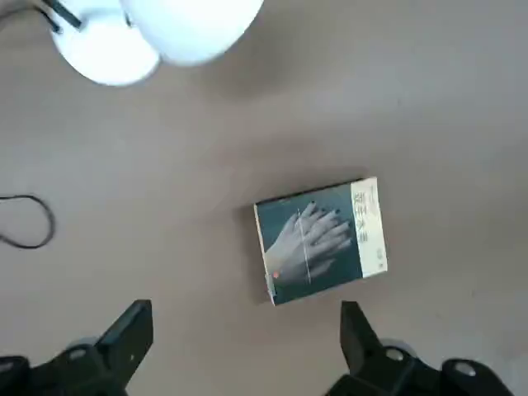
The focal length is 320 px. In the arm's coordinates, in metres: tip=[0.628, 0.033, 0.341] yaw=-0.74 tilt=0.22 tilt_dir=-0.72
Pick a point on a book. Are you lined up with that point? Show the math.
Book: pixel (320, 241)
Where the gripper would land: (215, 209)
Offset right in the image ≈ 0.162 m
Offset up in the image ≈ -0.054 m
Image right, in the arm's axes = (cos(yaw), sin(yaw)) = (cos(-0.74), sin(-0.74)) = (0.738, -0.674)
Image up, in the arm's axes = (-sin(yaw), cos(yaw)) = (0.674, 0.738)
Move = offset right × image right + offset up × image up = 0.162 × (0.738, -0.674) + (-0.054) × (0.674, 0.738) = (0.083, -0.149) m
New position = tip + move = (0.628, 0.033) + (0.083, -0.149) = (0.711, -0.116) m
Distance to move = √(0.083² + (-0.149)²) = 0.171 m
Lined up (within 0.02 m)? 0.171 ≥ 0.02, so no
